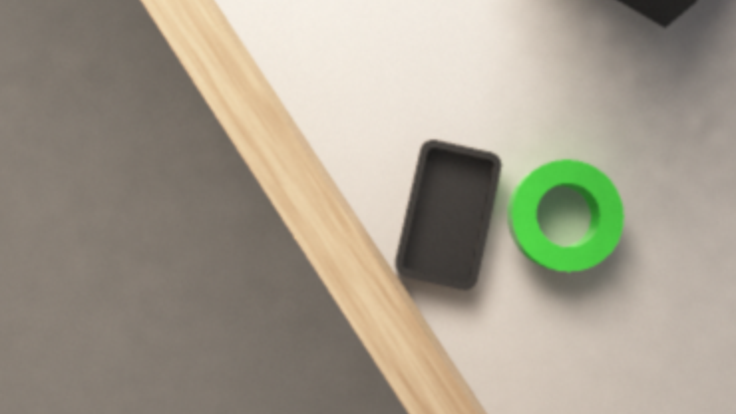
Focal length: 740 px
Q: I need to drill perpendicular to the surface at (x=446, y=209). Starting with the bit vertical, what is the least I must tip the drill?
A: 0 deg
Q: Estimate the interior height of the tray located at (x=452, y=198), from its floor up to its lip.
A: 0.8 cm
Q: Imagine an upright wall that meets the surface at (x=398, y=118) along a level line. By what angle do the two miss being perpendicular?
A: 0 deg
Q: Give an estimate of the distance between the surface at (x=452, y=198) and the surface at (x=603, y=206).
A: 7.6 cm
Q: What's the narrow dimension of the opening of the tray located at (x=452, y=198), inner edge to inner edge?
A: 3.5 cm
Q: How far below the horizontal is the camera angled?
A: 86 deg
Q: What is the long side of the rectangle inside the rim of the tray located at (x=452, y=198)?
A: 6.4 cm
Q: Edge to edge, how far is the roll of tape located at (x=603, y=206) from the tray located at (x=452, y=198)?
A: 0.9 cm
